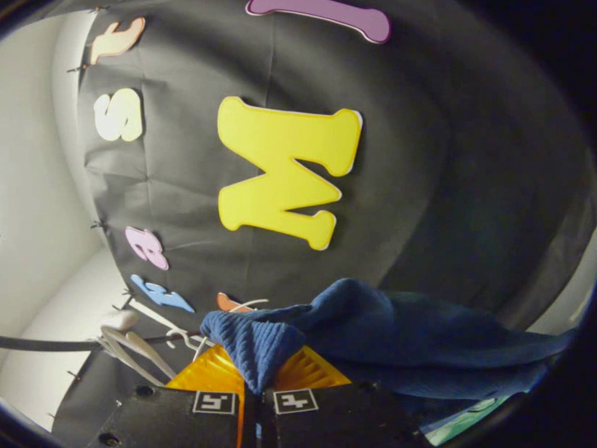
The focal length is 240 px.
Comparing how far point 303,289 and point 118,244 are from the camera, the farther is point 118,244.
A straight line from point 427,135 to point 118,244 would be 47.0 inches long.
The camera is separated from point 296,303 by 24.6 inches.
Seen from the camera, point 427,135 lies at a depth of 13.5 inches.
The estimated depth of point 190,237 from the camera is 25.2 inches.
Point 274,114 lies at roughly 15.8 inches from the camera.
